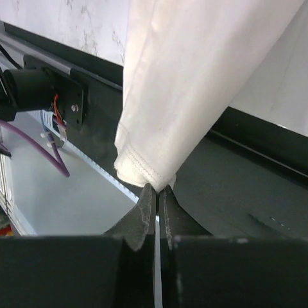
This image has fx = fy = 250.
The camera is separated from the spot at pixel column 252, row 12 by 14.0 centimetres.
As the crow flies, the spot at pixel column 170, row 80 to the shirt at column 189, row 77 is 1.2 centimetres.
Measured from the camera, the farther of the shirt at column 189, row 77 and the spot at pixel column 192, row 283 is the shirt at column 189, row 77.
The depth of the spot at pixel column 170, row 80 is 15.8 centimetres.
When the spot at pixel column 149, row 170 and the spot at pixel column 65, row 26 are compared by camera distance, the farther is the spot at pixel column 65, row 26.
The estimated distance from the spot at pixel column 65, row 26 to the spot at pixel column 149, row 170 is 30.7 centimetres.
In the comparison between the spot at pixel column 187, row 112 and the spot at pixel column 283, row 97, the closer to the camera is the spot at pixel column 187, row 112.
